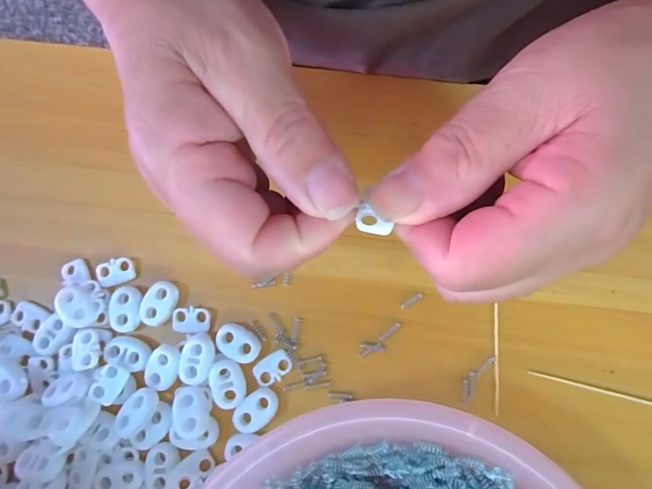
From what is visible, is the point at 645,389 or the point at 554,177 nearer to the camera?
the point at 554,177

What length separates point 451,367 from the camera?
18.5 cm

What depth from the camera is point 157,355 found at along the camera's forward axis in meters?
0.197

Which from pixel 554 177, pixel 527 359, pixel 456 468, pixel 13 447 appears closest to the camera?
pixel 554 177

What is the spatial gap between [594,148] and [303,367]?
0.151m

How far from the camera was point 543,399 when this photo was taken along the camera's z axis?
0.587ft

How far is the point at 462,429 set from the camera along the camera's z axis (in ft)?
0.490

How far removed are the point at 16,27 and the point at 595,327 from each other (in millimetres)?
1214

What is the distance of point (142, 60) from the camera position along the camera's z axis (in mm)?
118

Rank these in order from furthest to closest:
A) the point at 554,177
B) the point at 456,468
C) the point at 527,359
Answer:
the point at 527,359 → the point at 456,468 → the point at 554,177

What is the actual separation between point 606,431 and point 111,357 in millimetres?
233

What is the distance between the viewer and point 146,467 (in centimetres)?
19.1

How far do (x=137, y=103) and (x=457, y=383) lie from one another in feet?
0.552

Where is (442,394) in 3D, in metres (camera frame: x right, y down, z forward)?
(0.055, 0.070, 0.183)

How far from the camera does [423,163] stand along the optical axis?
0.383ft

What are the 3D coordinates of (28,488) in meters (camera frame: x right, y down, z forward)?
(-0.130, 0.108, 0.192)

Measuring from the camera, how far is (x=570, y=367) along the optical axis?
179mm

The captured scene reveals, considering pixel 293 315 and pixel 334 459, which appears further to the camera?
pixel 293 315

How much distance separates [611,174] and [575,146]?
0.011m

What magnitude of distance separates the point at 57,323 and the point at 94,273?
2.8cm

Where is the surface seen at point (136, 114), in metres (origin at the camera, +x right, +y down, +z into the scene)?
(-0.052, -0.037, 0.119)

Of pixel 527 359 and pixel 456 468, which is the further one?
pixel 527 359

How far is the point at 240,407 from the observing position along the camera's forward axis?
0.191 metres
